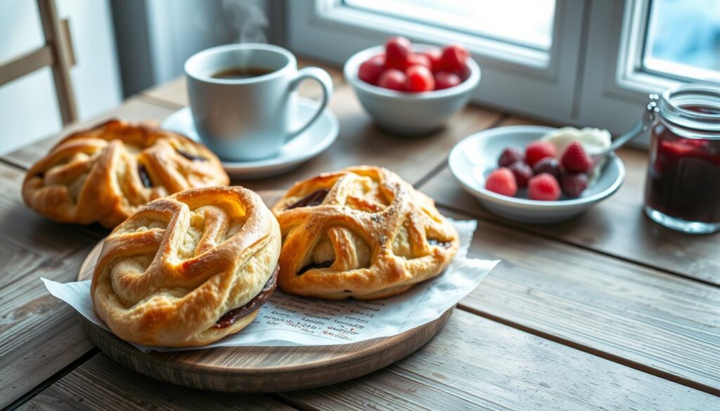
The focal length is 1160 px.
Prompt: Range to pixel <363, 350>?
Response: 70.8 centimetres

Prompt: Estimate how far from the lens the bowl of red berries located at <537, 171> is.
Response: 88.5 centimetres

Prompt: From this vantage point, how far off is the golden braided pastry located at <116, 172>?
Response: 83.3 centimetres

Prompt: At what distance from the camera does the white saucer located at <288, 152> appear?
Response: 94.6 centimetres

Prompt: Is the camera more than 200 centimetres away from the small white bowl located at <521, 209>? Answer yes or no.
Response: no

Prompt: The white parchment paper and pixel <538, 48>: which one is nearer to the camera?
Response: the white parchment paper

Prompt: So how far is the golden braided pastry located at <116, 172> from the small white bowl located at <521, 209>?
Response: 29.4 centimetres

